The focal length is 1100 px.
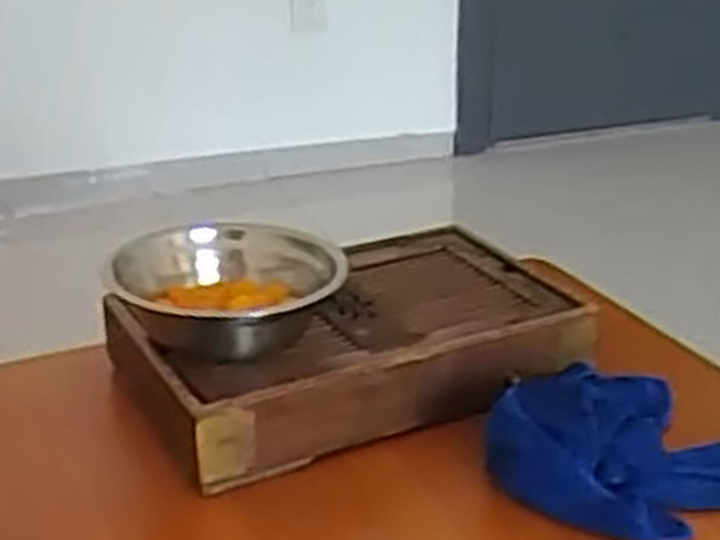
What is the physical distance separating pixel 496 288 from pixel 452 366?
0.417ft

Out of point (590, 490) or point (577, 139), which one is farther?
point (577, 139)

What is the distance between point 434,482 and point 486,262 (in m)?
0.24

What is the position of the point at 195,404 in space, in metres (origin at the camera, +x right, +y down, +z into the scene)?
(-0.107, 0.087, 0.720)

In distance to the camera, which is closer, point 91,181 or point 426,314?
point 426,314

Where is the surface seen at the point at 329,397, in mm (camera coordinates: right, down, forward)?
(-21, 86, 744)

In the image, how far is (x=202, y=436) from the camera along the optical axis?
2.366 ft

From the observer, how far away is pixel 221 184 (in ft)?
8.55

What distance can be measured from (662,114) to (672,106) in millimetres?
31

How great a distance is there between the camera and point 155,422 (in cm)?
82.6

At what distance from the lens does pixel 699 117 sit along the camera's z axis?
2.55m

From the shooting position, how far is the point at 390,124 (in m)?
2.57

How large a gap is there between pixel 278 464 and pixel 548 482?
183mm

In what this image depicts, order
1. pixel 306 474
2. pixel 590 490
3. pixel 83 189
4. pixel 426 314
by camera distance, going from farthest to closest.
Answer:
pixel 83 189, pixel 426 314, pixel 306 474, pixel 590 490

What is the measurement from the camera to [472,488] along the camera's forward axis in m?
0.73

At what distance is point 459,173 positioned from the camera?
2.63 meters

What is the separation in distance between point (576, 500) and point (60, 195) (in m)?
1.96

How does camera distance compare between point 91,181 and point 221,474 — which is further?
point 91,181

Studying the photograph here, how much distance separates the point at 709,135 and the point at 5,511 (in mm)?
2114

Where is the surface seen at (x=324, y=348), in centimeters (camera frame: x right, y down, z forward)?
(-2.5, 5.6, 78.9)

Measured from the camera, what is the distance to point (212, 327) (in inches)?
29.57

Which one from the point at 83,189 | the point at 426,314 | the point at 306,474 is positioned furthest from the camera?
the point at 83,189

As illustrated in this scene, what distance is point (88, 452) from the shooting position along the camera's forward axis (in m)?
0.80
